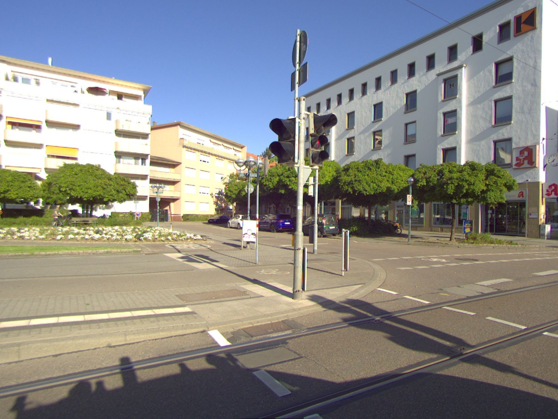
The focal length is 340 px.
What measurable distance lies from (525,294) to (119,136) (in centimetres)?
4874

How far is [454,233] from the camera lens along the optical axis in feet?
87.7

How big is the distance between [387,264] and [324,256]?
8.73ft

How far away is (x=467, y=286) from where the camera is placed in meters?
7.45

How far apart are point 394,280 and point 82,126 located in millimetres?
47015

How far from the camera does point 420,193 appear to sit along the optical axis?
76.6ft

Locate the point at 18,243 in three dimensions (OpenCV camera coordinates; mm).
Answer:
(-10274, 1281, 13345)

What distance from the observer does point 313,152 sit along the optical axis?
6.28 meters

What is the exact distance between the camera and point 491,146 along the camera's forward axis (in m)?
27.8

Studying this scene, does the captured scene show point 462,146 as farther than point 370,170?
Yes

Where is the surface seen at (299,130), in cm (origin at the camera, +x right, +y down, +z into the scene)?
(35, -134, 608)

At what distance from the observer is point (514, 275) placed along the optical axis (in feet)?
29.5

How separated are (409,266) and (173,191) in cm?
4999

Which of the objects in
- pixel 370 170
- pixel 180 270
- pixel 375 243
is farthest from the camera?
pixel 370 170

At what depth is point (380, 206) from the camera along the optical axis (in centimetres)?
3845

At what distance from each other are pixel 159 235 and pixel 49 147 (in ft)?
110

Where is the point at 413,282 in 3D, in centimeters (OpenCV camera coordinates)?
(305, 159, 783)

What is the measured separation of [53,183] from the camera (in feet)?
95.7

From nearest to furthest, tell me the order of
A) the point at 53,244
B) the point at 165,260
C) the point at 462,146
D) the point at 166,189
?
1. the point at 165,260
2. the point at 53,244
3. the point at 462,146
4. the point at 166,189

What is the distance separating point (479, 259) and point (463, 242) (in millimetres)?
7979

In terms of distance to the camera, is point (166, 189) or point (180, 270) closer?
point (180, 270)

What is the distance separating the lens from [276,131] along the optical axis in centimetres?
600

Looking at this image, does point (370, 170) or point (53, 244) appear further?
point (370, 170)
